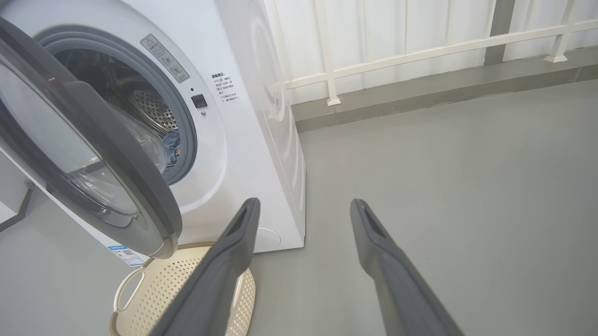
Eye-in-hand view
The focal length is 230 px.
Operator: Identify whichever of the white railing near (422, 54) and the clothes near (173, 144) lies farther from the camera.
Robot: The white railing.
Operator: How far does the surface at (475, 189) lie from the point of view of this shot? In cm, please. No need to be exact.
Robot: Approx. 62 centimetres.
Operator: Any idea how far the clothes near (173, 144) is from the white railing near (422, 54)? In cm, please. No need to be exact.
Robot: Approx. 111 centimetres.
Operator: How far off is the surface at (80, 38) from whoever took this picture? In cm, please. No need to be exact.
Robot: Approx. 34 centimetres.
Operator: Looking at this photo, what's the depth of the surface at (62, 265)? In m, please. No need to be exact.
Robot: Approx. 0.81 metres.
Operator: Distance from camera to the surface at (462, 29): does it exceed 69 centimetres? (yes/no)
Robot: Yes.
